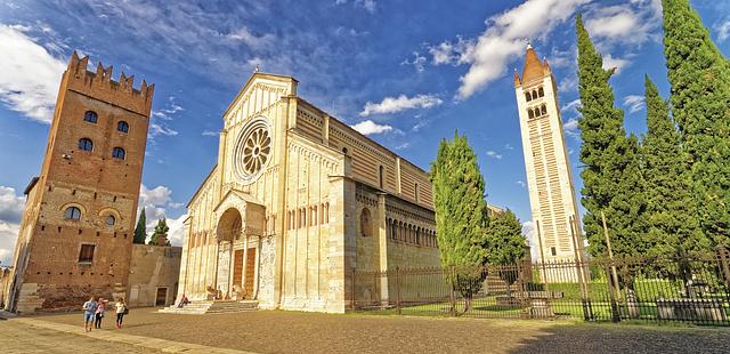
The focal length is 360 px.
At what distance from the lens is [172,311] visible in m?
22.1

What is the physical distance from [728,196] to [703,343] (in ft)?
16.4

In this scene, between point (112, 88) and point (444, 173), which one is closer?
point (444, 173)

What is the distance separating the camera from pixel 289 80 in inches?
976

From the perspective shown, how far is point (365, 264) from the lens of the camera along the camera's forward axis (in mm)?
20672

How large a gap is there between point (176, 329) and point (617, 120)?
1914 cm

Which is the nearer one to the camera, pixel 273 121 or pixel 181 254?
pixel 273 121

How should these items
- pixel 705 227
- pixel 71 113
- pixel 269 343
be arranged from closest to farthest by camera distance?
pixel 269 343, pixel 705 227, pixel 71 113

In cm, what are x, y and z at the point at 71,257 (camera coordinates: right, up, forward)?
(-2188, -599, 2719)

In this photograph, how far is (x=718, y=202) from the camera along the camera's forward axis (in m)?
10.6

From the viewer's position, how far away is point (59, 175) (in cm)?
2781

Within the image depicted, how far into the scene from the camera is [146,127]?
111 feet

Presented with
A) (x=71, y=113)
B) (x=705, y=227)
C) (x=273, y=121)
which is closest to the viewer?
(x=705, y=227)

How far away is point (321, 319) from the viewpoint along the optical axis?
1540cm

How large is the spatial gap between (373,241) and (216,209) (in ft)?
37.3

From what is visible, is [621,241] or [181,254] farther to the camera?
[181,254]

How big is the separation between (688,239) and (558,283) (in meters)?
14.0

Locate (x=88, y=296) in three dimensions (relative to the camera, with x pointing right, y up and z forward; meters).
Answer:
(-20.76, -8.95, 27.39)

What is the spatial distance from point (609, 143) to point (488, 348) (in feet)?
37.0

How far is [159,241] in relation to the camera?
3878 centimetres

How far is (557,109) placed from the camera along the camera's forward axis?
37.8 metres

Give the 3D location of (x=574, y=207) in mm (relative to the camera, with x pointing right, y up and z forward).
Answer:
(19212, -2775, 33500)

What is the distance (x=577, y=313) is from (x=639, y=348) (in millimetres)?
8135
